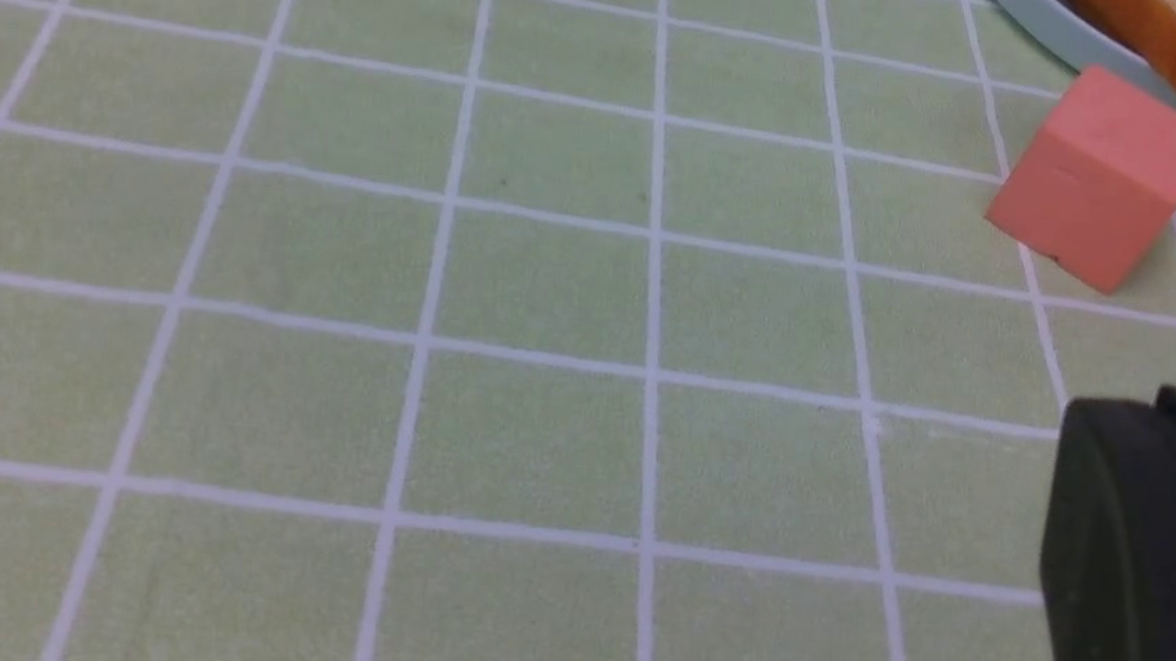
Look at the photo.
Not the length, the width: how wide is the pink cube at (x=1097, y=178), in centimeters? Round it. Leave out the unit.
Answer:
4
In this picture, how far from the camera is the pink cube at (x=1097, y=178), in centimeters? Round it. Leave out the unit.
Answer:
29
